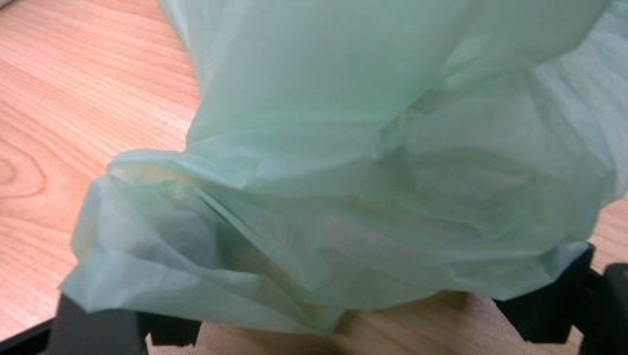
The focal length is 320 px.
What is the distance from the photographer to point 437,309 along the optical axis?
95 mm

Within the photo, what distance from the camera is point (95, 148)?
0.406 feet

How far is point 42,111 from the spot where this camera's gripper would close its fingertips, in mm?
129

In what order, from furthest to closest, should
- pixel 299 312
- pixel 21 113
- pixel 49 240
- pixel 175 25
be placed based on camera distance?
pixel 175 25, pixel 21 113, pixel 49 240, pixel 299 312

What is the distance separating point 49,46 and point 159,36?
0.168ft

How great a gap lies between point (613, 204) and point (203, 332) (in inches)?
5.26

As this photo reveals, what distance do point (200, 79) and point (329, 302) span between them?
110 millimetres

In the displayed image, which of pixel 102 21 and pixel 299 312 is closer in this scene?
pixel 299 312

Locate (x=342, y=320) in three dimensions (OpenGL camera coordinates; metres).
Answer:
(0.008, -0.037, -0.083)

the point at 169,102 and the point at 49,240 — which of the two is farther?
the point at 169,102

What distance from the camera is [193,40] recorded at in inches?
5.73

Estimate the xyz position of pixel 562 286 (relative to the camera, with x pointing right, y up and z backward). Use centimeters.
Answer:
(5.0, -2.1, -6.3)

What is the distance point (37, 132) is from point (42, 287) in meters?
0.066

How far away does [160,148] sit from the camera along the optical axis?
12.3 cm

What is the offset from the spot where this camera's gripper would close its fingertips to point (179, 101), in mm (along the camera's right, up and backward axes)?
(-66, 41, -24)

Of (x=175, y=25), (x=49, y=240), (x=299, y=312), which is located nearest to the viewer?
(x=299, y=312)

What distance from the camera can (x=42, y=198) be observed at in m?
0.112

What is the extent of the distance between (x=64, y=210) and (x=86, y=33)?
100mm

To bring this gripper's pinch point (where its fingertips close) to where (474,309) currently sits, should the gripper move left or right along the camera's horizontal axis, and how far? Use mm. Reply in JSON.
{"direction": "right", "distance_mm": 39}

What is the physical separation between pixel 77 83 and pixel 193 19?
2.30 inches

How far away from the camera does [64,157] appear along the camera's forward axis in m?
0.121

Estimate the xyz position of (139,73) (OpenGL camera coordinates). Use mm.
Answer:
(-78, 48, -145)

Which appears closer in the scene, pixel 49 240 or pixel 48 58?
pixel 49 240

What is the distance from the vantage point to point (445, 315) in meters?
0.094

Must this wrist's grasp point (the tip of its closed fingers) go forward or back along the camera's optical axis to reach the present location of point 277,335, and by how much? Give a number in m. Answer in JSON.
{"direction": "back", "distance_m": 0.031}

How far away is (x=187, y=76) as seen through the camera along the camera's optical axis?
0.472 ft

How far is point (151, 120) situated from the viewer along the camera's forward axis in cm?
13.1
